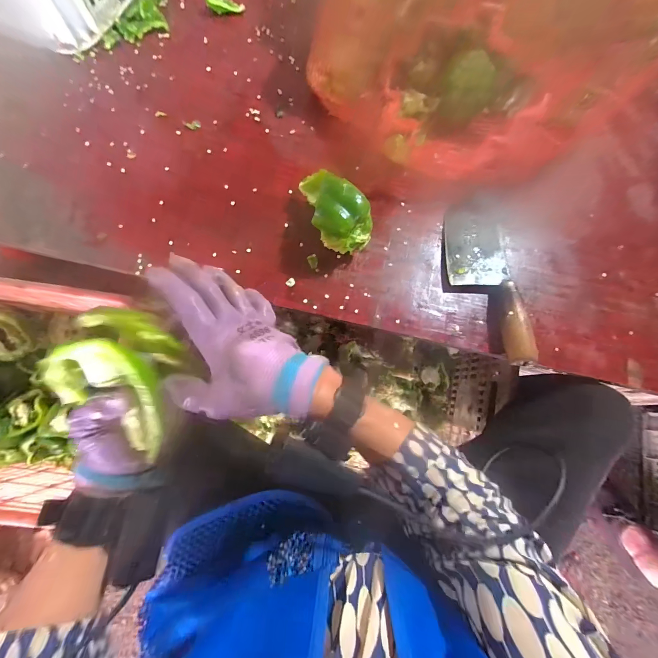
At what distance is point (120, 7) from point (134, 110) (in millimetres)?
215

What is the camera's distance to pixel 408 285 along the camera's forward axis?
1.275 feet

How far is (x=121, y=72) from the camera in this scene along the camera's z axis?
0.46 m

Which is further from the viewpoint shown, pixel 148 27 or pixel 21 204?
pixel 148 27

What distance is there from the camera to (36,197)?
15.37 inches

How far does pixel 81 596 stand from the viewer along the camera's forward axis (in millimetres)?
241

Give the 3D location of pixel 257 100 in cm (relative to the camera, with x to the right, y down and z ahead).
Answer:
(-10.5, -33.4, 45.8)

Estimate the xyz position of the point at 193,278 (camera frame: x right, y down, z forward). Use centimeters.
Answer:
(-11.7, -4.4, 27.0)

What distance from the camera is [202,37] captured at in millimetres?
492

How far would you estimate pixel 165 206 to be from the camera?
1.309 ft

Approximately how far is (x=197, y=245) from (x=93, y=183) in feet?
0.54

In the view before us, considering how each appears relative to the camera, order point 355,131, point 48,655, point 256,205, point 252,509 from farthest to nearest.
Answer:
point 355,131 → point 256,205 → point 252,509 → point 48,655

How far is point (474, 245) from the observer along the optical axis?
401mm

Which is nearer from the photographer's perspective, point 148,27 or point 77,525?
point 77,525

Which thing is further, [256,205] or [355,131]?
[355,131]

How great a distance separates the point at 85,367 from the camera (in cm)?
22.8

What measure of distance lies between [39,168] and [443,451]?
577 mm

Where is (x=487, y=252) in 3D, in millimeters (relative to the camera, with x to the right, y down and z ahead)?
(202, -97, 397)

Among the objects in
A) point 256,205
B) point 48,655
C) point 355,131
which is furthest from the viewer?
point 355,131

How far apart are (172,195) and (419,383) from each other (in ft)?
1.85

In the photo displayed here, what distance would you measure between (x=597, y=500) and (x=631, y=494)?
3.15 inches

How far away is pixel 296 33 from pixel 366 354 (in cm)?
56.4

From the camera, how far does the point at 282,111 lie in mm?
452
